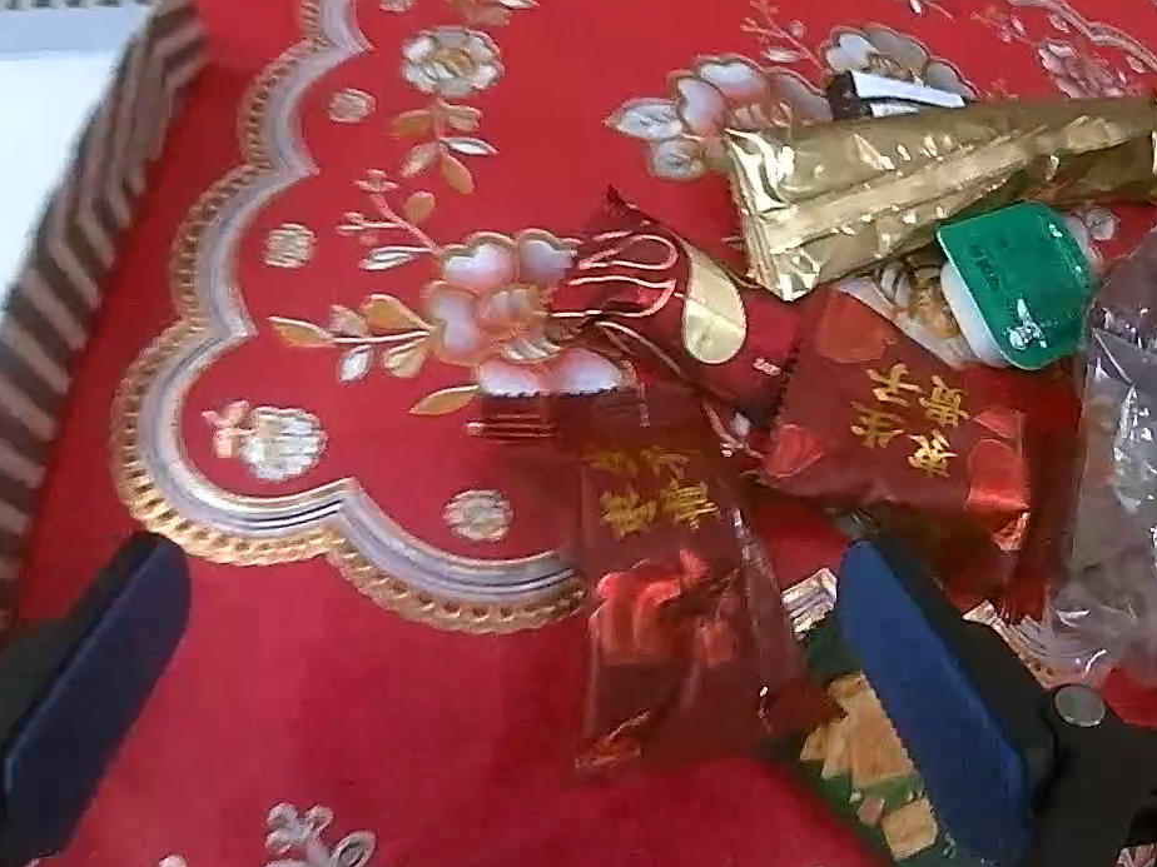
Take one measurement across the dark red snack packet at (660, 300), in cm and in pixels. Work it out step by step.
Real span ≈ 5.2 cm
Edges: (576, 255), (786, 367)
Apparent span = √((786 - 576)² + (367 - 255)²) = 238 px
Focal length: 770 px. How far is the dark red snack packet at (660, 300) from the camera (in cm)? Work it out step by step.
Depth = focal length · real span / apparent span = 770 · 5.2 / 238 = 16.8 cm
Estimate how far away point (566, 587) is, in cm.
14.6
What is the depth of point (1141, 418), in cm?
12.4
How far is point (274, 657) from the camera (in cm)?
13.5
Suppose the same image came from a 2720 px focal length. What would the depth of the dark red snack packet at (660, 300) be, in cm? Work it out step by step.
Depth = focal length · real span / apparent span = 2720 · 5.2 / 238 = 59.4 cm
